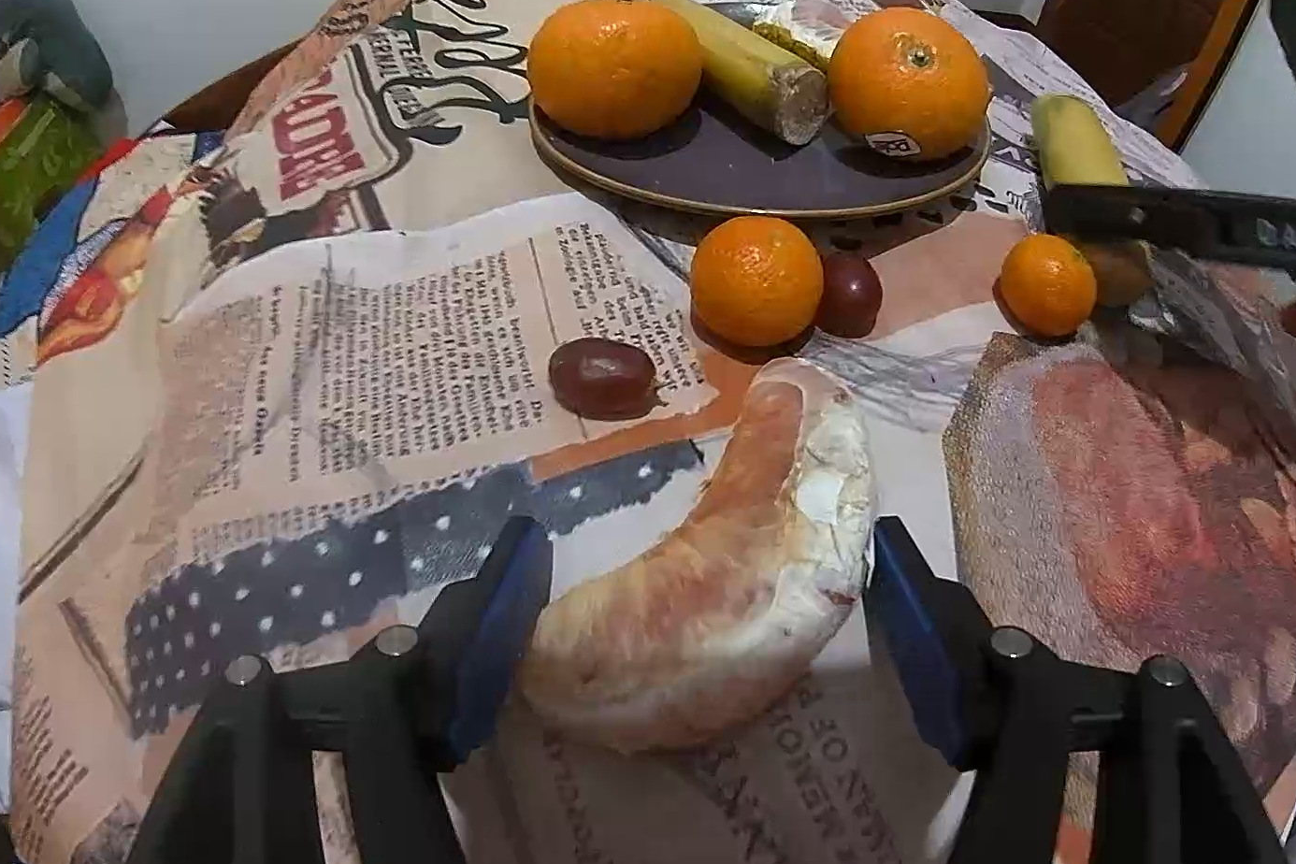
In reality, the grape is 2.6 cm wide.
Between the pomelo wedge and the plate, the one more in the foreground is the pomelo wedge.
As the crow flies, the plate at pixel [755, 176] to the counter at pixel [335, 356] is 15.2 cm.
